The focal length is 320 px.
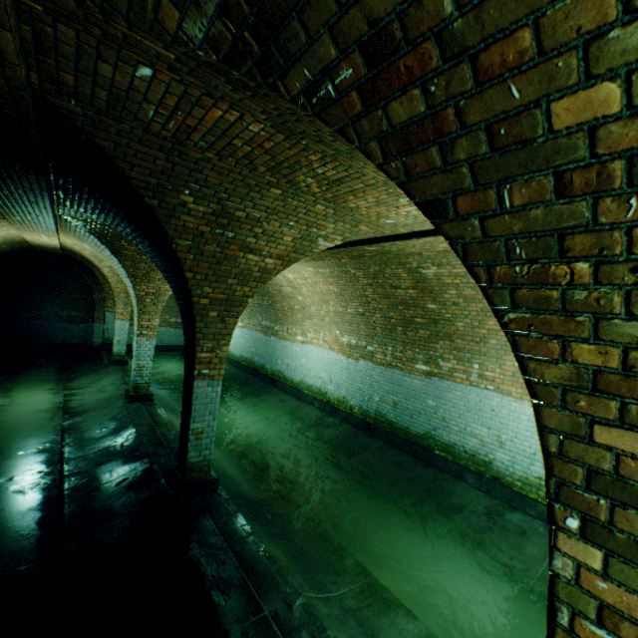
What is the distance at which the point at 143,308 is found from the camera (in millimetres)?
8688

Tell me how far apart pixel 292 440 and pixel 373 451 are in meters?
2.21

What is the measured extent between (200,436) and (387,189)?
4.40m

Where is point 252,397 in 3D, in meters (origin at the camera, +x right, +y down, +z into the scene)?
(-2.42, 2.86, 11.66)

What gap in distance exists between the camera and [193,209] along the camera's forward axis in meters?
3.61

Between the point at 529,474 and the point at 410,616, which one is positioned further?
the point at 529,474

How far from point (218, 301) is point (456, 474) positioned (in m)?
5.80

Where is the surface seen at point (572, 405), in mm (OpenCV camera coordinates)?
(906, 308, 1139)

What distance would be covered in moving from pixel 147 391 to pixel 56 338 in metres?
10.4

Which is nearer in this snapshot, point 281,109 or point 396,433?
point 281,109

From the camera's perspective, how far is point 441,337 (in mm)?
6988

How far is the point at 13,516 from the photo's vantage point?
4.76 metres

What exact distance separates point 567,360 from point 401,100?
1060 mm

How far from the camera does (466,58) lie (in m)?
0.89

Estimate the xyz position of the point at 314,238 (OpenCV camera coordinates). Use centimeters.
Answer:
(-6, -115, 459)

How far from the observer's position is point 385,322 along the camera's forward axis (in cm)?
816

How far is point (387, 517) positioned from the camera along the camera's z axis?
5719mm

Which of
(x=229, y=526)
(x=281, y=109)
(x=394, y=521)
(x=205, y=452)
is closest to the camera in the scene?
(x=281, y=109)

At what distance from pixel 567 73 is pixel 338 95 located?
720 mm

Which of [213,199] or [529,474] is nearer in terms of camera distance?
[213,199]

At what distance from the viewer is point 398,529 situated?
17.8 ft

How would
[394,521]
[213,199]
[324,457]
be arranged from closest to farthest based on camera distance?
[213,199] → [394,521] → [324,457]

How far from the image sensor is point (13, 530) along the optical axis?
450 cm
